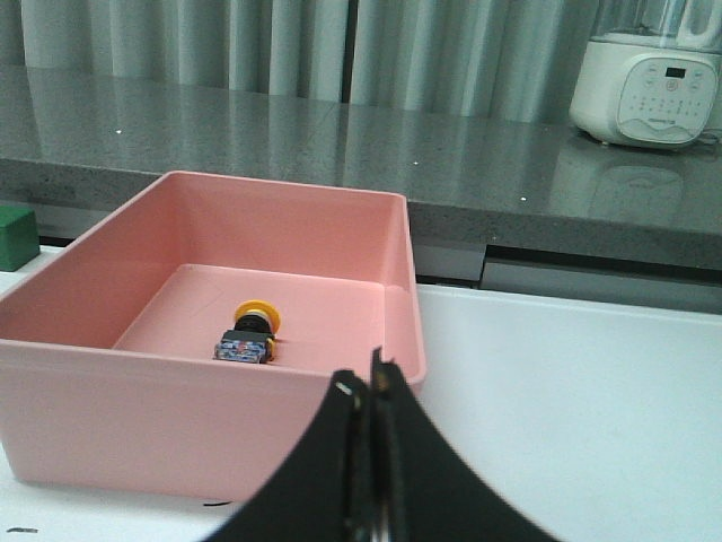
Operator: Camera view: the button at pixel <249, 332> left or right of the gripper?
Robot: left
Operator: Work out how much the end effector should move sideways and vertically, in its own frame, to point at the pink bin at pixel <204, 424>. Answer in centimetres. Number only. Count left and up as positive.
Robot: [+8.6, -11.8]
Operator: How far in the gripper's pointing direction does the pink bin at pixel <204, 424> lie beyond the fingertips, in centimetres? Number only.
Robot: 15.1
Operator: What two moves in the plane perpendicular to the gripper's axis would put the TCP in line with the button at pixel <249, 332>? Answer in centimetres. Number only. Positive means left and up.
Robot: [+8.9, -13.6]
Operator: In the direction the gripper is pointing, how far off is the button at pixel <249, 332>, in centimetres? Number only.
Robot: 28.8
